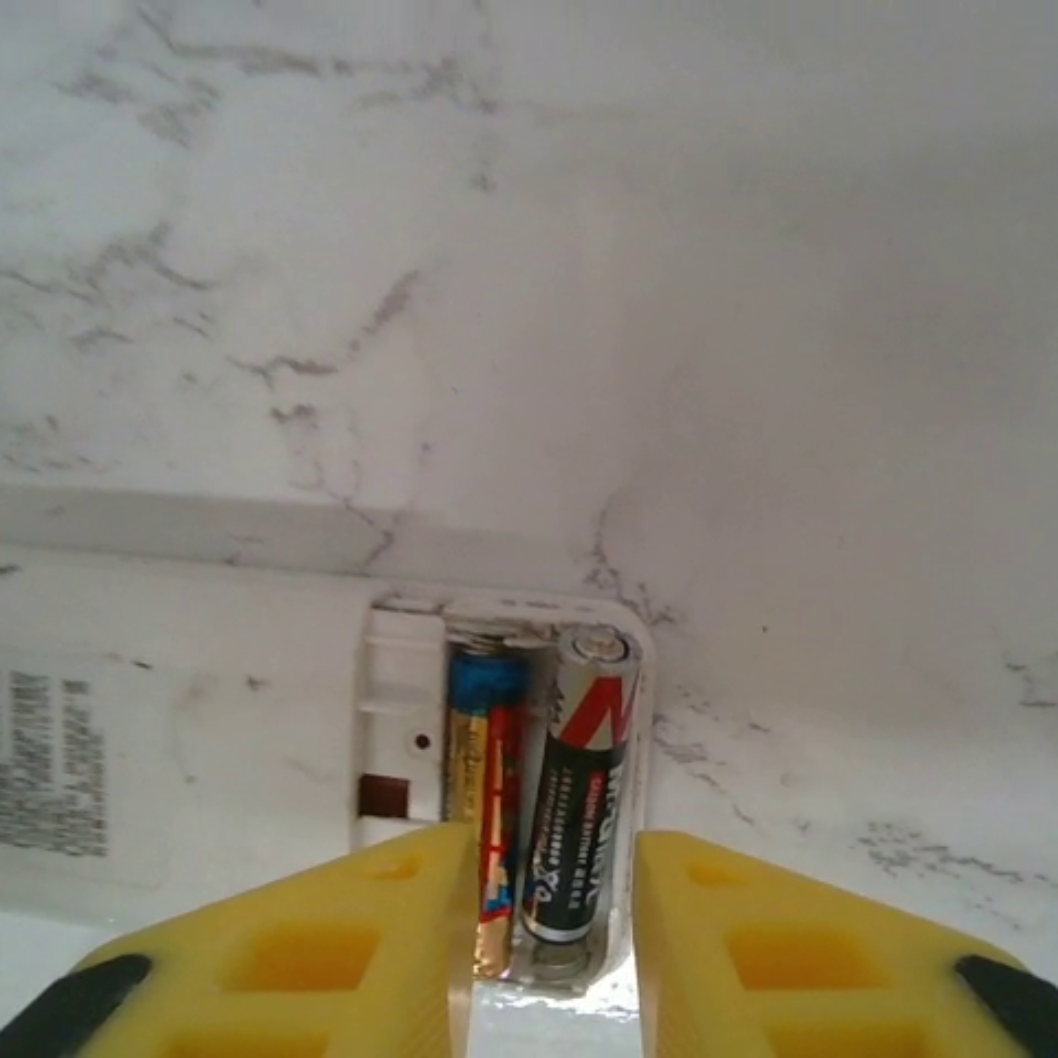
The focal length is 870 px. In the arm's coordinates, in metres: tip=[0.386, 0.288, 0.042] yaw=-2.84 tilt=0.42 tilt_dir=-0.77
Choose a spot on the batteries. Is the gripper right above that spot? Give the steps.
Batteries: pixel (543, 805)
Going straight down, the gripper lands at: (582, 819)
Error right in the image ≈ -0.005 m
Error up in the image ≈ 0.001 m
Image right, in the arm's axes = (cos(yaw), sin(yaw)) = (cos(-2.84), sin(-2.84)) = (-0.955, -0.297)
Image up, in the arm's axes = (-sin(yaw), cos(yaw)) = (0.297, -0.955)
Move = error right · image right + error up · image up = -0.005 · (-0.955, -0.297) + 0.001 · (0.297, -0.955) = (0.005, 0.001) m
Goal = tip + move = (0.386, 0.288) + (0.005, 0.001) = (0.391, 0.289) m
Distance to move = √(0.005² + 0.001²) = 0.005 m
Lined up (within 0.02 m)? 0.005 < 0.02, so yes
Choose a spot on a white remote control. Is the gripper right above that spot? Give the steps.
White remote control: pixel (135, 750)
Going straight down, the gripper lands at: (582, 819)
Error right in the image ≈ -0.060 m
Error up in the image ≈ 0.006 m
Image right, in the arm's axes = (cos(yaw), sin(yaw)) = (cos(-2.84), sin(-2.84)) = (-0.955, -0.297)
Image up, in the arm's axes = (-sin(yaw), cos(yaw)) = (0.297, -0.955)
Move = error right · image right + error up · image up = -0.060 · (-0.955, -0.297) + 0.006 · (0.297, -0.955) = (0.059, 0.012) m
Goal = tip + move = (0.386, 0.288) + (0.059, 0.012) = (0.445, 0.300) m
Distance to move = √(0.059² + 0.012²) = 0.060 m
Lined up (within 0.02 m)? 0.060 ≥ 0.02, so no
